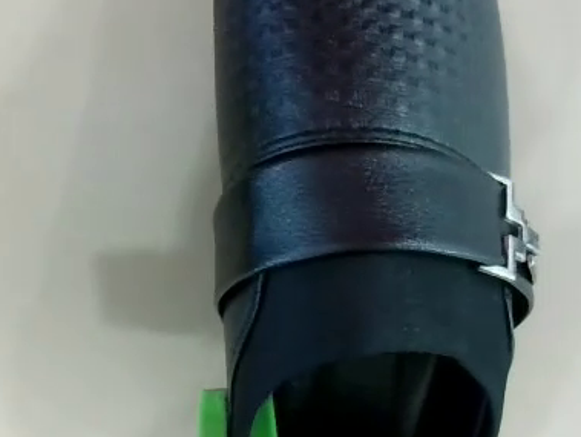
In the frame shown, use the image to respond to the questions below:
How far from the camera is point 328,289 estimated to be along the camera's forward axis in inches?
3.93

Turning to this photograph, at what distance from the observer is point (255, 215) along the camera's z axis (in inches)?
4.29

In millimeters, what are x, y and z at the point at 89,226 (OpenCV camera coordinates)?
(-69, 2, 184)

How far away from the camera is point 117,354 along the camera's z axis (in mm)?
200

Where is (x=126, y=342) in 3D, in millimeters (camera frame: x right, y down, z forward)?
(-61, 46, 199)

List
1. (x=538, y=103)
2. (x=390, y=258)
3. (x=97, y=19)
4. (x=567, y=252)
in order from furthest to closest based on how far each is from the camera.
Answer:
1. (x=567, y=252)
2. (x=538, y=103)
3. (x=97, y=19)
4. (x=390, y=258)

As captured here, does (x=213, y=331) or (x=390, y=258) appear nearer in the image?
(x=390, y=258)

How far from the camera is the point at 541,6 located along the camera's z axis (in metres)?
0.181

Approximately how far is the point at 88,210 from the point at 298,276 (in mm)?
108

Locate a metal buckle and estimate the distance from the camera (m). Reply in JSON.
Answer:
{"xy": [517, 246], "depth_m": 0.111}

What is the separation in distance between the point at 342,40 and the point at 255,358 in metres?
0.066

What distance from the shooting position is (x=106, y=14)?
164mm

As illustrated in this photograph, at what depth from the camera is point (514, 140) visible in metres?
0.195

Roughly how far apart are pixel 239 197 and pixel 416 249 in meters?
0.037

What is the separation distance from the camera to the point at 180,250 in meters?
0.192

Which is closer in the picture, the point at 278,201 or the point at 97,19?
the point at 278,201

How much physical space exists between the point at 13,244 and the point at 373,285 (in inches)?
5.55

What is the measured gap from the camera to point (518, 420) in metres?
0.239
